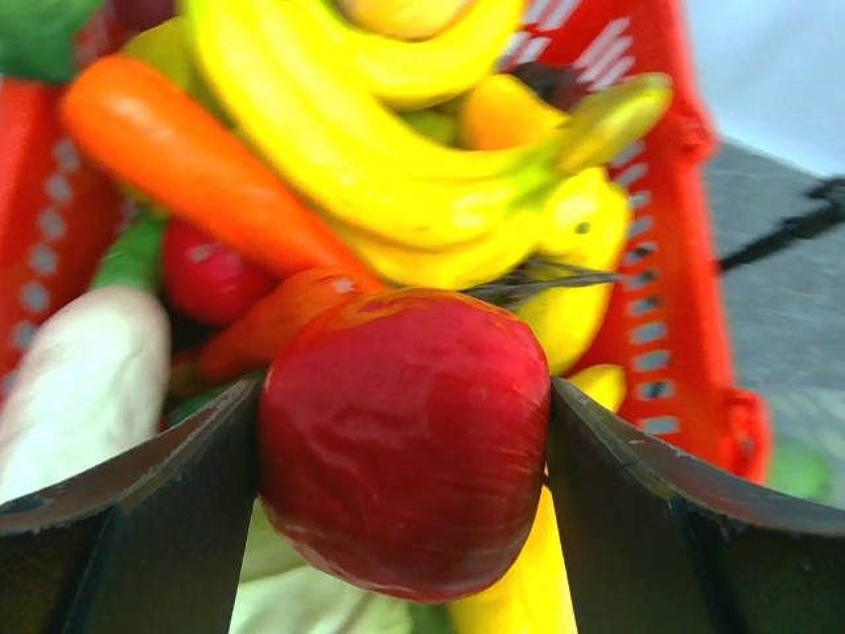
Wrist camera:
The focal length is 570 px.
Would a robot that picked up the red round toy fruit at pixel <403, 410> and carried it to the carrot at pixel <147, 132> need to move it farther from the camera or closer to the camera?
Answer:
farther
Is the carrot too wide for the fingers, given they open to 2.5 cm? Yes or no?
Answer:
yes
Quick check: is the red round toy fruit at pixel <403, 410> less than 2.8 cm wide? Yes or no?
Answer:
no
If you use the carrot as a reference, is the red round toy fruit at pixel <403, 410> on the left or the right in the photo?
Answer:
right
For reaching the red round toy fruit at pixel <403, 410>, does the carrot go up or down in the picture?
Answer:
down
